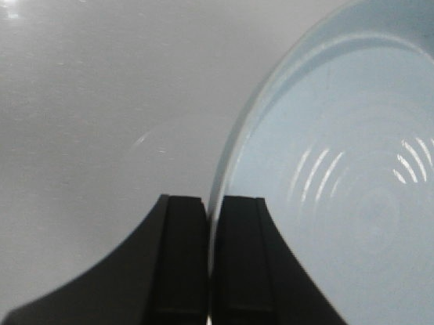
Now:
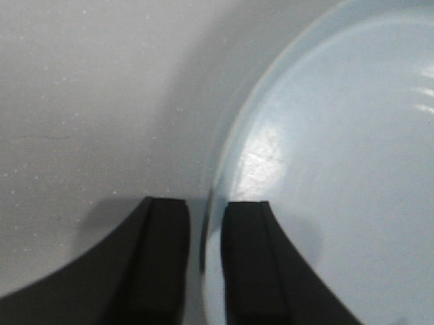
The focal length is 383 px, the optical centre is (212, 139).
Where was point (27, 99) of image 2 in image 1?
hidden
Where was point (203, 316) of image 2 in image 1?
out of view
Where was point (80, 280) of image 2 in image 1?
on the gripper
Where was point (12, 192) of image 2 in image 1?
hidden
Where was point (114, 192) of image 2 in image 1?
hidden
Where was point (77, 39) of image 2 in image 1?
hidden
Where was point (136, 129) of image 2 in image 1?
hidden
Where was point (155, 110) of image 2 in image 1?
hidden
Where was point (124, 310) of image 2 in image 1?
on the gripper
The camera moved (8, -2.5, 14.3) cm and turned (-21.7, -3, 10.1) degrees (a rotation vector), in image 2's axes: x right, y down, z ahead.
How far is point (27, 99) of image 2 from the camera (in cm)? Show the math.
Same point in image 1: hidden, so can't triangulate
Estimated depth ~ 11.4 cm
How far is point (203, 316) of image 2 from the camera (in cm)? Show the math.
Same point in image 1: out of view, so can't triangulate
Estimated depth ~ 14.1 cm
